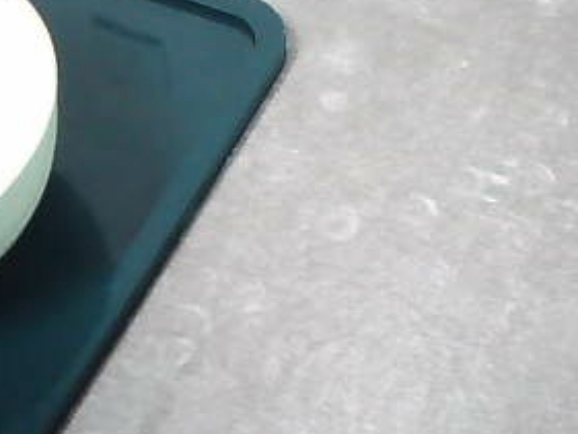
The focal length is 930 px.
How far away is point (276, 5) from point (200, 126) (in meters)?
0.073

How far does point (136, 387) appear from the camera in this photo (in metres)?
0.283

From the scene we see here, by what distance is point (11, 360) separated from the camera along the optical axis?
0.284 m

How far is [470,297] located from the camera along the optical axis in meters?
0.303

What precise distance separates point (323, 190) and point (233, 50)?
0.236 feet

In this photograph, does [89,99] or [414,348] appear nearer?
[414,348]

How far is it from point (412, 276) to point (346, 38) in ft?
0.369

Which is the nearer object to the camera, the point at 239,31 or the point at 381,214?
the point at 381,214

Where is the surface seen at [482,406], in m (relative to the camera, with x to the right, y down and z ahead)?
(0.059, 0.058, 0.281)

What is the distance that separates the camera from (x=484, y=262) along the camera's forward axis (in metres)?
0.311

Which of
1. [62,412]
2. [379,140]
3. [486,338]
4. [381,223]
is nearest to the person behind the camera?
[62,412]

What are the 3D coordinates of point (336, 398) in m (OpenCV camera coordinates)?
(0.015, 0.055, 0.282)

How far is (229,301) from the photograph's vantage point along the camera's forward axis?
30.1 centimetres

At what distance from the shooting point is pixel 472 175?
332 millimetres

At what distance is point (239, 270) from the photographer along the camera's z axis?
309 mm

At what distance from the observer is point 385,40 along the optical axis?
0.372 meters

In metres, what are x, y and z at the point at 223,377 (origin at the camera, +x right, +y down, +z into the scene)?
(-0.020, 0.050, 0.285)

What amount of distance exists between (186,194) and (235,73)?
0.061 metres

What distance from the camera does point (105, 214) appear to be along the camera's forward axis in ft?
1.040

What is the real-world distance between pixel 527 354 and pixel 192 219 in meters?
0.120

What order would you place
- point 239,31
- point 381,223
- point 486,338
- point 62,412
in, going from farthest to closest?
point 239,31
point 381,223
point 486,338
point 62,412

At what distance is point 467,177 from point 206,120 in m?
0.096

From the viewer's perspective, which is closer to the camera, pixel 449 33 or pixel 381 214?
pixel 381 214
